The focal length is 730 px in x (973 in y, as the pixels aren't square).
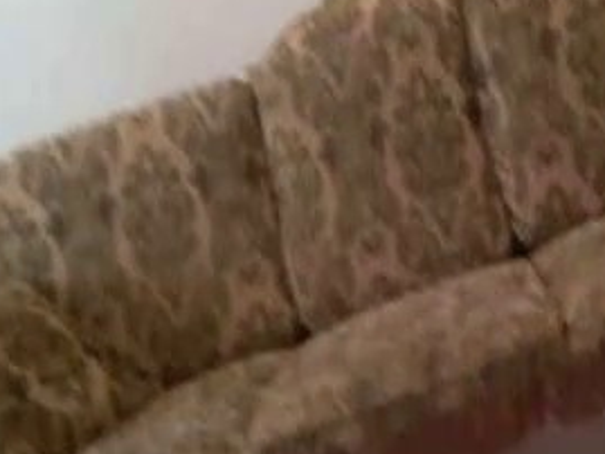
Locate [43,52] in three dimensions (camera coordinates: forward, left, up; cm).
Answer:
(226.5, 68.7, 34.9)

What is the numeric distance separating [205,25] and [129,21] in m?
0.208

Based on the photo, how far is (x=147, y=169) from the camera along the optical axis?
190.2 centimetres

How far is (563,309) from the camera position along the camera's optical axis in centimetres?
118.0

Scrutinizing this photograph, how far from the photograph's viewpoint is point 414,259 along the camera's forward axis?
1.723 meters

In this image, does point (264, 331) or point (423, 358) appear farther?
point (264, 331)

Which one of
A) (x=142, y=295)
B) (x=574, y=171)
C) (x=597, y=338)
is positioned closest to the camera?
(x=597, y=338)

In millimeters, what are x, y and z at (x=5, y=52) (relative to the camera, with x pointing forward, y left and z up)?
(2284, 790, 347)

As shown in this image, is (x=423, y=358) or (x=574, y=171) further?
(x=574, y=171)

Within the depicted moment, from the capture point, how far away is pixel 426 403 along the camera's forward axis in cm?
110.8

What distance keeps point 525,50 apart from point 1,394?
122.9 centimetres

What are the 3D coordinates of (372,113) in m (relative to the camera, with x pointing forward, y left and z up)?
(1.791, -0.171, 0.203)

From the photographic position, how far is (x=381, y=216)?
175.8 centimetres

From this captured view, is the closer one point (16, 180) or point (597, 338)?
point (597, 338)

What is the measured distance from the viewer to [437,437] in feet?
2.598

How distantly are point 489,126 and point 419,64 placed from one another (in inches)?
7.97

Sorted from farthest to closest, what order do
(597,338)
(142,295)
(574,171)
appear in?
(142,295) > (574,171) > (597,338)

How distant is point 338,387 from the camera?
125.3 centimetres

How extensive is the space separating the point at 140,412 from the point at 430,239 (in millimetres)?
704

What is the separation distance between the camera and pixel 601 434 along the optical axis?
62.8 centimetres

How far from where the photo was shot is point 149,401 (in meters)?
1.766

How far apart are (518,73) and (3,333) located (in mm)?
1182

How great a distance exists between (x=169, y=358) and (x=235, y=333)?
0.162 meters
